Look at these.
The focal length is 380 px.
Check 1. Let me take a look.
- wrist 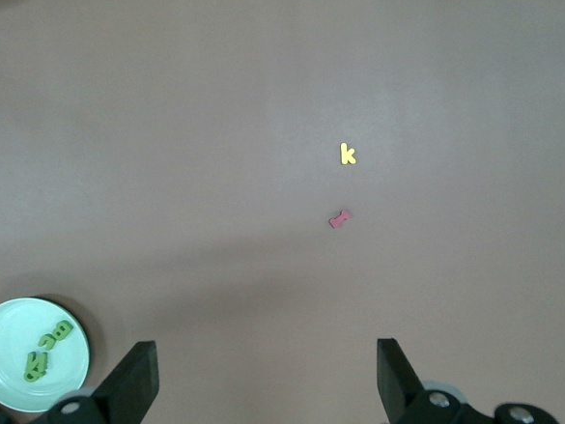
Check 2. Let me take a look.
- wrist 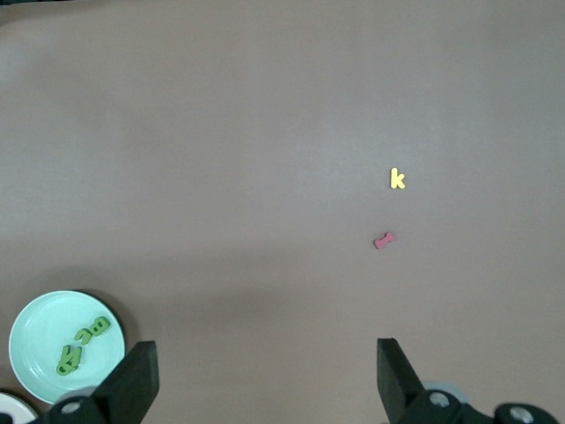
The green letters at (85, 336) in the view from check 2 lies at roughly 64.4 centimeters from the camera.
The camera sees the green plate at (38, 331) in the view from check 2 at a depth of 65.3 centimeters.
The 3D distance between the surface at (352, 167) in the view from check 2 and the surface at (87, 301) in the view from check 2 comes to 50.2 centimeters.
